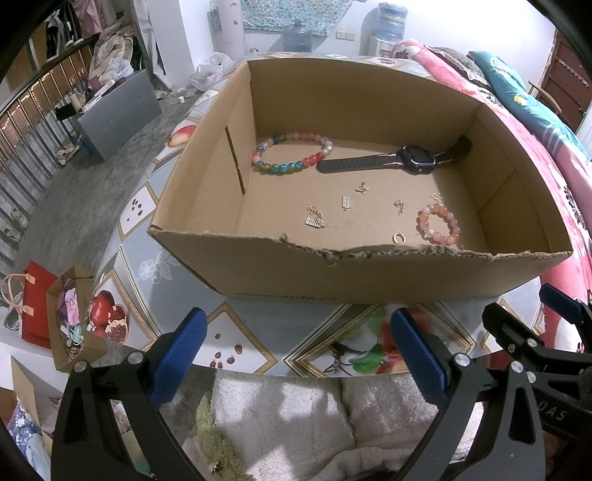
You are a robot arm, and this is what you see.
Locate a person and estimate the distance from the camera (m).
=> no person in view
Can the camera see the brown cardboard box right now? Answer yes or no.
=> yes
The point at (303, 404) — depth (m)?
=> 0.199 meters
